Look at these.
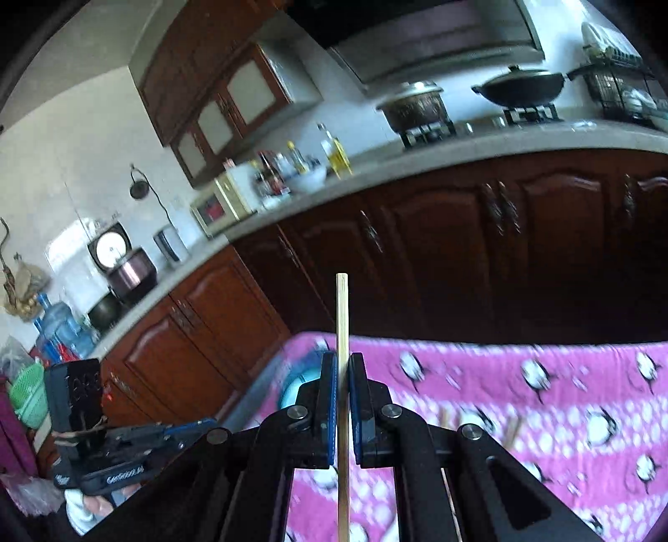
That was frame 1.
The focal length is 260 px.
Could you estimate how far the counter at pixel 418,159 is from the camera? roughly 57.6 cm
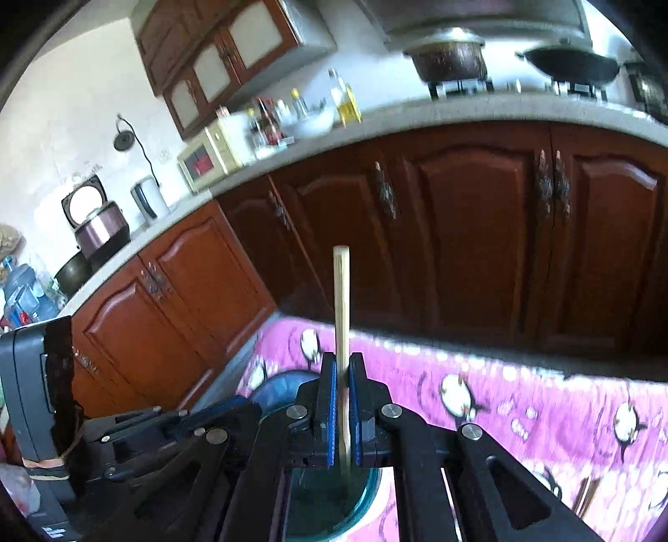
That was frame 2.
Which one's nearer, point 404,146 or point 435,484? point 435,484
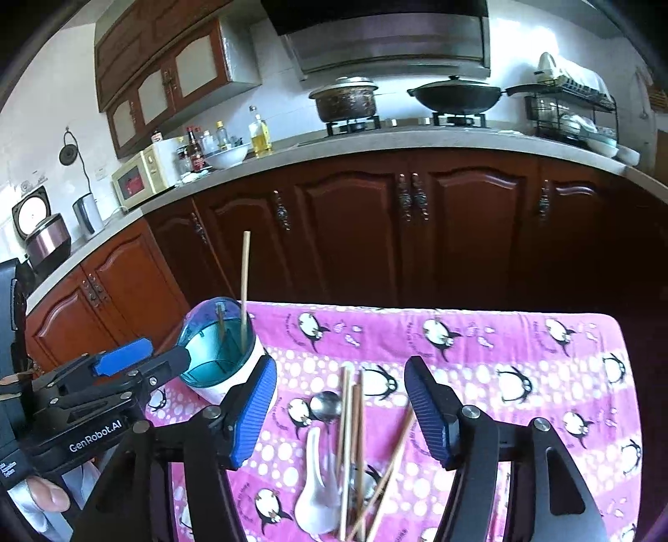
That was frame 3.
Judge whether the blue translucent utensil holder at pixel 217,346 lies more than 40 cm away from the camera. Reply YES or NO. NO
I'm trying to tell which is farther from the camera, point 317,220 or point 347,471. point 317,220
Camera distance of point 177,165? roughly 108.0 cm
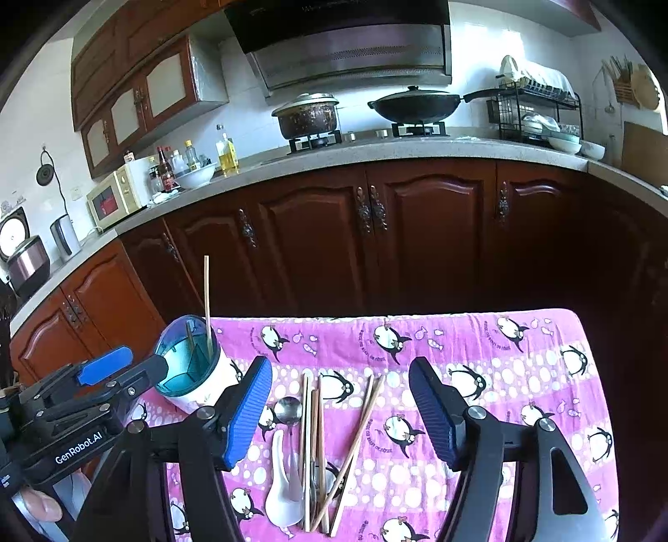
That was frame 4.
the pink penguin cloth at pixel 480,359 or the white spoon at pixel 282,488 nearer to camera the white spoon
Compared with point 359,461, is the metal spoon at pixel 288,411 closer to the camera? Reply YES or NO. NO
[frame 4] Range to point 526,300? roughly 81.8 cm
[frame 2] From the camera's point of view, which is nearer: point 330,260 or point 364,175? point 364,175
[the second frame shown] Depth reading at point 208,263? roughly 101.3 cm
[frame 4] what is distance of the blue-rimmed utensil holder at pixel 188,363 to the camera roughly 34.0 cm
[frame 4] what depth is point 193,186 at roughly 80.1 cm
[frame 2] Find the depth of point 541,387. roughly 16.1 cm
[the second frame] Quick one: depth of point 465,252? roughly 60.2 cm
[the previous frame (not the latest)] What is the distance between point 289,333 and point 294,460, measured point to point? roughly 20.3 cm
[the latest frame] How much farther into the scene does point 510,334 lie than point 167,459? roughly 26.0 cm
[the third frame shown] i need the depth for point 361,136 roughly 58.9 cm
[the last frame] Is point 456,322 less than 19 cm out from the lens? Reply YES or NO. NO
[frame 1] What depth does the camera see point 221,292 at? roughly 118.7 cm
